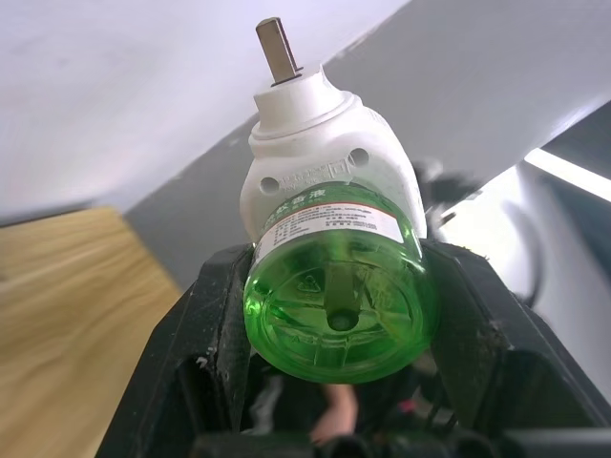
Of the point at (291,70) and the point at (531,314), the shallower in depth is the point at (531,314).
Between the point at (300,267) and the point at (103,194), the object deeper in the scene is the point at (103,194).
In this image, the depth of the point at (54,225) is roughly 40 centimeters.
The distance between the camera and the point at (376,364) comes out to 9 centimeters.
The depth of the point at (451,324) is 8 centimeters.
